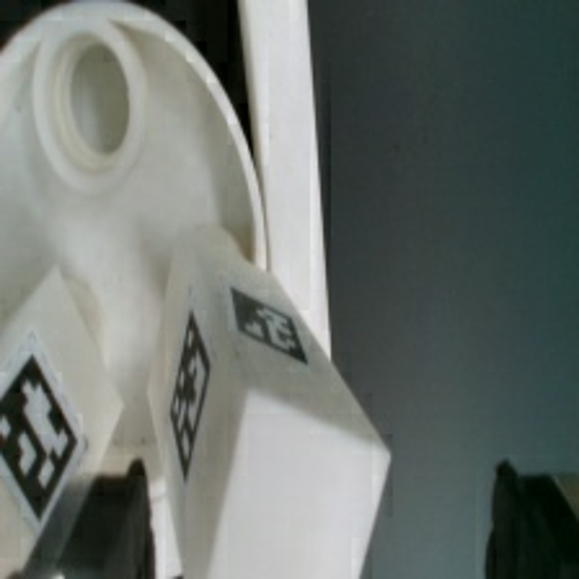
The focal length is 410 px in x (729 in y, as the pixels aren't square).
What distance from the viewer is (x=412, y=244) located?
0.20 m

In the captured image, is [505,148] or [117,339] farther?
[505,148]

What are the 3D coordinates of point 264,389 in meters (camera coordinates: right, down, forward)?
(-0.006, 0.013, 0.088)

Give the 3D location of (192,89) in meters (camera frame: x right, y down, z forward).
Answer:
(-0.038, -0.042, 0.155)

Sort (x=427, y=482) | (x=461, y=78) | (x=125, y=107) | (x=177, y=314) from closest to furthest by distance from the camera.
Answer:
(x=177, y=314), (x=125, y=107), (x=461, y=78), (x=427, y=482)

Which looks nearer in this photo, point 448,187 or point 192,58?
point 192,58

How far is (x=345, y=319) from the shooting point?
0.639 ft

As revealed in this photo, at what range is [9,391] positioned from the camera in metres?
0.11

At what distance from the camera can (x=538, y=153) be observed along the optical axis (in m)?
0.20

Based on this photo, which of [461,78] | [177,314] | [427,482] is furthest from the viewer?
[427,482]

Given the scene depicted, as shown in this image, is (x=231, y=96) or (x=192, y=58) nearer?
(x=192, y=58)

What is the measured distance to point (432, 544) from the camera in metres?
0.23

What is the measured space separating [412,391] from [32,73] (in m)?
0.18

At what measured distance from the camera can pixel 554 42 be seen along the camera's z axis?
0.644 feet

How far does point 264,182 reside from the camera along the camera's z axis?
14.7cm

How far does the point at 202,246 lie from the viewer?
13.4cm

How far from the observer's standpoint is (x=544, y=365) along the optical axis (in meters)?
0.22

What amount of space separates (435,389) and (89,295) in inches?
6.45

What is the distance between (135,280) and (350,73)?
0.336ft

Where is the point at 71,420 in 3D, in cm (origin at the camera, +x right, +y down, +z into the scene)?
(-6.9, 2.4, 12.8)

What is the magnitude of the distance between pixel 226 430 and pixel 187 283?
4.3cm

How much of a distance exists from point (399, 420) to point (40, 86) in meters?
0.17

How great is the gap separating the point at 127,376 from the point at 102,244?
3.3 centimetres
